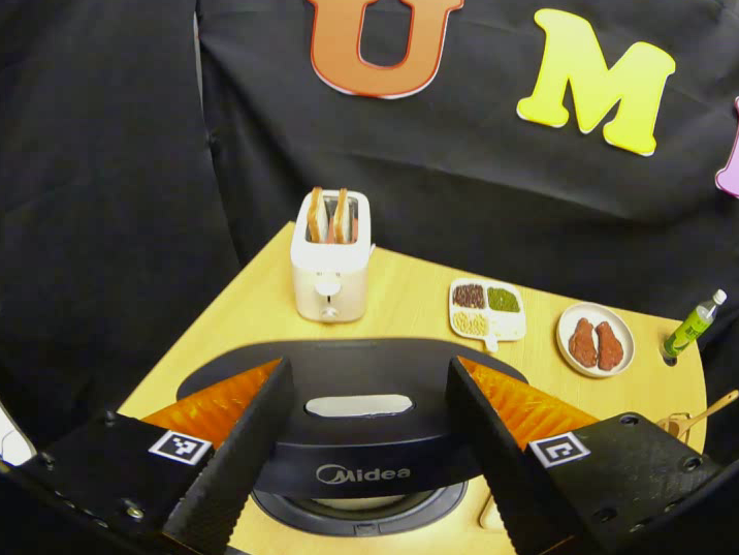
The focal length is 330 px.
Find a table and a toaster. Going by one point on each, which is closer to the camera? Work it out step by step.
Table: at (415, 299), depth: about 62.4 cm
Toaster: at (332, 267), depth: about 45.3 cm
Comparison: 45.3 < 62.4
Answer: toaster
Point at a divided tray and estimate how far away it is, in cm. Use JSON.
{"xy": [488, 310], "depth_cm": 60.1}
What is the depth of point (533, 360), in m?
0.512
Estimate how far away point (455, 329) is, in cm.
56.0
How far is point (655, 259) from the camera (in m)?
0.657
